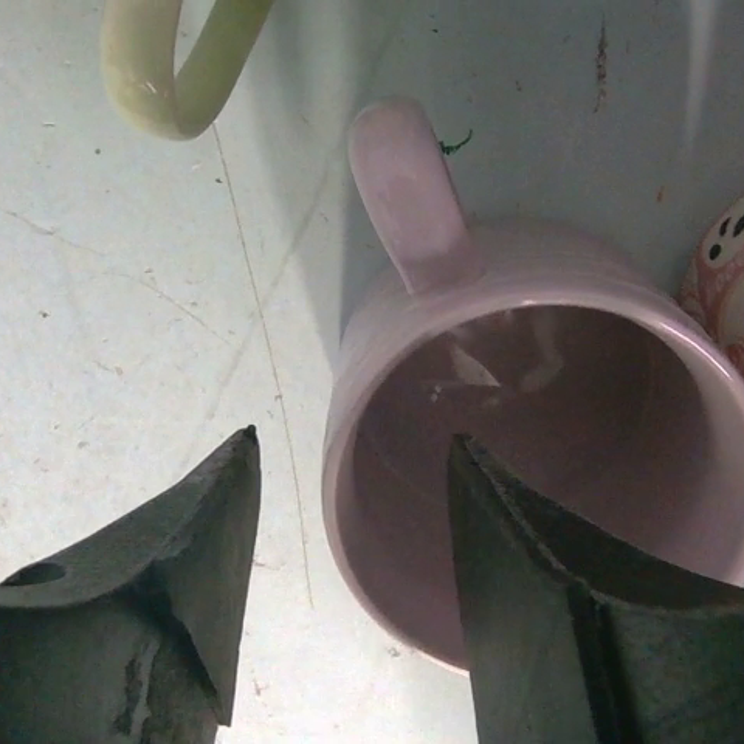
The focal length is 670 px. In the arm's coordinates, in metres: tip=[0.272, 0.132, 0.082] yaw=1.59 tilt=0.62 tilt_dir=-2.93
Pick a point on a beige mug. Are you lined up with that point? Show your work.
Beige mug: at (169, 99)
Going straight down, the gripper lands at: (353, 448)
Error right in the picture ≈ -0.037 m
Error up in the picture ≈ 0.073 m
Picture right, in the arm's axes = (cos(yaw), sin(yaw)) = (cos(1.59), sin(1.59)) = (-0.019, 1.000)
Picture up, in the arm's axes = (-sin(yaw), cos(yaw)) = (-1.000, -0.019)
Move = error right × picture right + error up × picture up = -0.037 × (-0.019, 1.000) + 0.073 × (-1.000, -0.019) = (-0.072, -0.038) m
Target = tip + move = (0.272, 0.132) + (-0.072, -0.038) = (0.200, 0.094) m
Length of the move = √((-0.072)² + (-0.038)²) = 0.081 m
Lined up (within 0.02 m)? 0.081 ≥ 0.02, so no
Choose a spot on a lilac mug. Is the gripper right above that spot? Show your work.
Lilac mug: at (516, 344)
Going straight down, the gripper lands at: (353, 448)
Error right in the picture ≈ 0.042 m
Error up in the picture ≈ 0.007 m
Picture right, in the arm's axes = (cos(yaw), sin(yaw)) = (cos(1.59), sin(1.59)) = (-0.019, 1.000)
Picture up, in the arm's axes = (-sin(yaw), cos(yaw)) = (-1.000, -0.019)
Move = error right × picture right + error up × picture up = 0.042 × (-0.019, 1.000) + 0.007 × (-1.000, -0.019) = (-0.008, 0.042) m
Target = tip + move = (0.272, 0.132) + (-0.008, 0.042) = (0.264, 0.174) m
Length of the move = √((-0.008)² + 0.042²) = 0.043 m
Lined up (within 0.02 m)? 0.043 ≥ 0.02, so no
